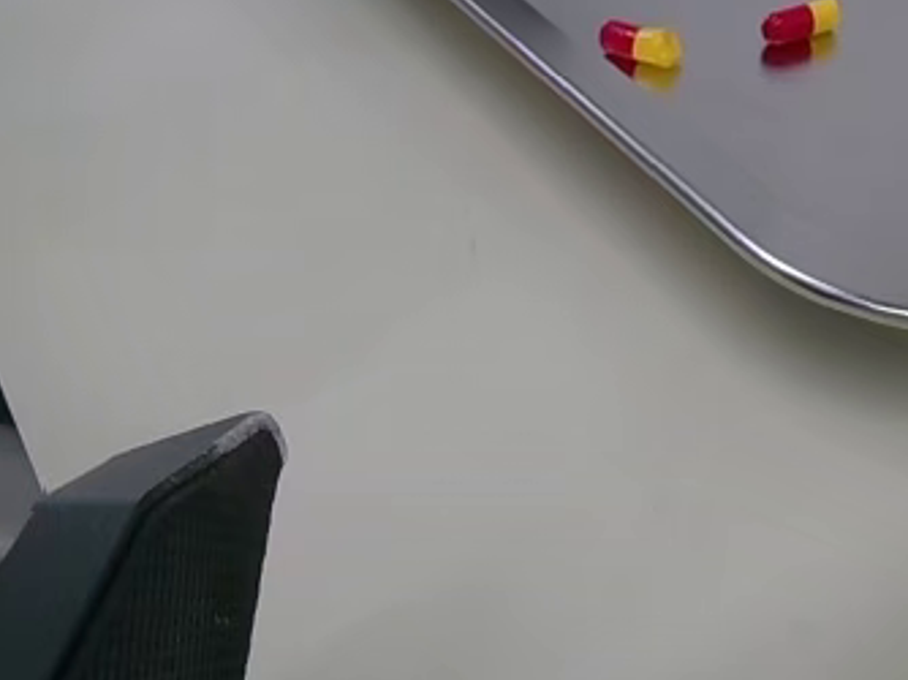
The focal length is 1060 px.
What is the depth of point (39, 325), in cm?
21.2
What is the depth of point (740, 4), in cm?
25.2
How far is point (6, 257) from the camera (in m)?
0.227
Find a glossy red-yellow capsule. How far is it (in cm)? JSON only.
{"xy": [811, 20], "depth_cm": 23.4}
